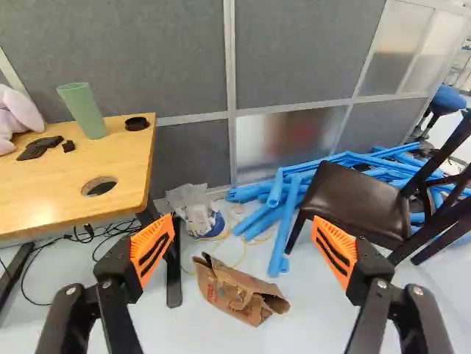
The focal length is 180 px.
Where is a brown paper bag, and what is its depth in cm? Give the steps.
Position in the image: (239, 294)
Edge pixels: (196, 274), (282, 313)
Size in the image = √((282 - 196)² + (313 - 274)²) = 94 px
Real size ≈ 36.3 cm
Distance = focal length · real size / size in the image = 180 · 36.3 / 94 = 69.5 cm
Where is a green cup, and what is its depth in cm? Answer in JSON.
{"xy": [77, 96], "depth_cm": 52.1}
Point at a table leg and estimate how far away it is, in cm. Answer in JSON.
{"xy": [149, 214], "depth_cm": 64.3}
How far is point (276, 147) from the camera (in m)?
1.221
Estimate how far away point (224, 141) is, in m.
1.061
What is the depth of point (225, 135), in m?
1.039
